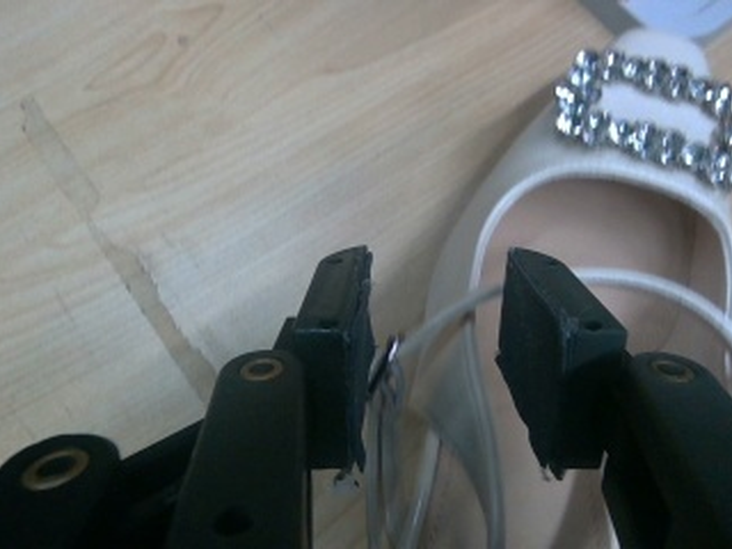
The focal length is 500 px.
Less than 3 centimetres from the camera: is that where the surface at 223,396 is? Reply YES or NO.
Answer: NO
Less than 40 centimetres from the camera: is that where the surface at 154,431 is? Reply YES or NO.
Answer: YES
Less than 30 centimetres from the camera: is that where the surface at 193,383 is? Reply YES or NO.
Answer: YES
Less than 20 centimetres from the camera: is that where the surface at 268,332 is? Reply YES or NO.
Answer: YES
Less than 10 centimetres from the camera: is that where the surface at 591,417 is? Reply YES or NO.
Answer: YES
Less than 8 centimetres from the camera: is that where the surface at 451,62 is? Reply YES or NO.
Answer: NO
